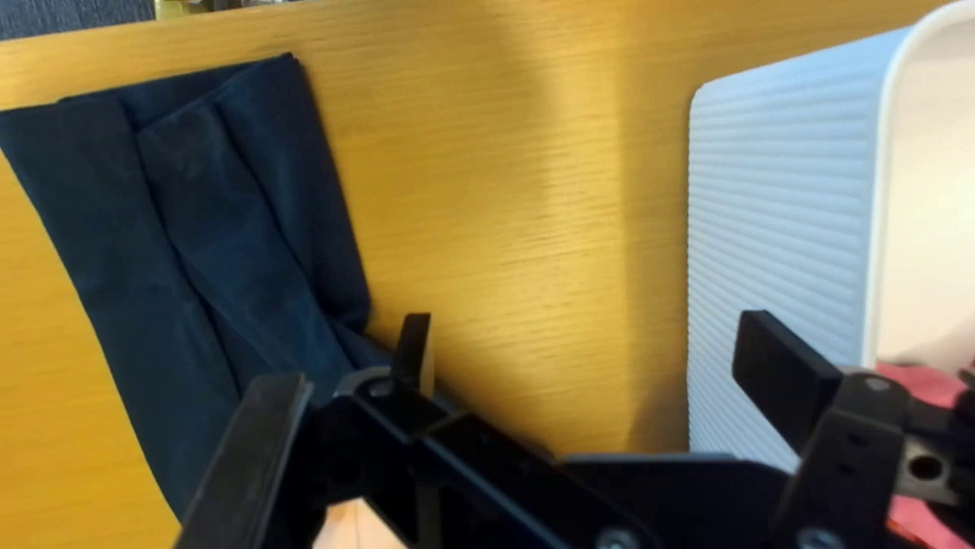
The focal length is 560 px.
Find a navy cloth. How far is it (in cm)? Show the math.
Location: (191, 252)
Edge pixels: (89, 318), (343, 198)
Apparent span = sqrt((343 - 89)^2 + (318 - 198)^2) = 281 px
True span: about 16.3 cm
Distance from the camera = focal length * true span / apparent span = 560 * 16.3 / 281 = 32.5 cm
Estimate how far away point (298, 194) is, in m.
0.313
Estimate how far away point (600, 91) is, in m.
0.324
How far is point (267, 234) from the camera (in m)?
0.315
